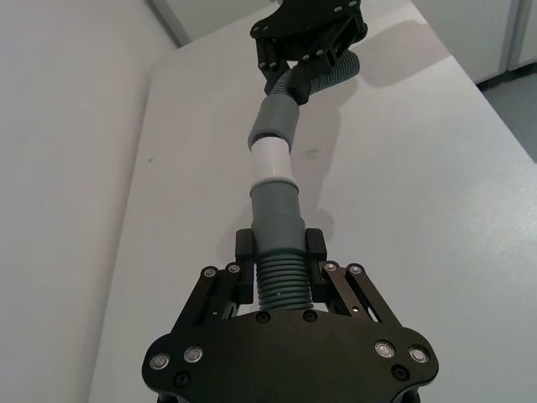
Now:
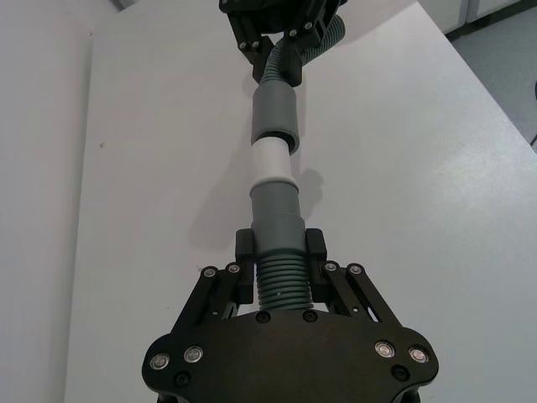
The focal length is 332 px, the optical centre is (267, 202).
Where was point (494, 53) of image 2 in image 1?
[536, 100]
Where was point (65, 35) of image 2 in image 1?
[130, 67]
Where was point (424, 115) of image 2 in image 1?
[446, 149]
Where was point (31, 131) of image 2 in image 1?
[93, 144]
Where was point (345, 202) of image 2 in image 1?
[365, 224]
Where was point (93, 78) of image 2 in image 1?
[149, 104]
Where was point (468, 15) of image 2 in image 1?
[509, 63]
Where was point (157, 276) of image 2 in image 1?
[187, 277]
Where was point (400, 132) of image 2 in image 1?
[422, 163]
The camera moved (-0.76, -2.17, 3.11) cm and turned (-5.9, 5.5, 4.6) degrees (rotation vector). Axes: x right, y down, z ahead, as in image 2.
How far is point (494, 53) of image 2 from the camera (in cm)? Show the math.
In image 1: (536, 100)
Lens distortion: small
Without the rotation = (536, 100) rotated by (5.9, -5.5, -4.6) degrees = (486, 50)
Parallax in x = 486 - 494 = -8 px, too small to triangulate
Depth by eye ≈ 124.7 cm
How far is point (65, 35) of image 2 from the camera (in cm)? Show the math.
In image 1: (130, 67)
Lens distortion: small
Without the rotation = (130, 67) rotated by (5.9, -5.5, -4.6) degrees = (70, 32)
Parallax in x = 70 - 65 = 5 px, too small to triangulate
Depth by eye ≈ 60.3 cm
